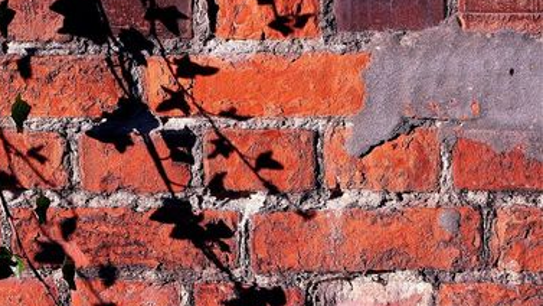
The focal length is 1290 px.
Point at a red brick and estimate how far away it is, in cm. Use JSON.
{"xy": [368, 240], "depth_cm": 127.9}
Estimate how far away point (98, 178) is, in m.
1.295
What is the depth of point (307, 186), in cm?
127.8
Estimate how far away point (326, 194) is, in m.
1.278
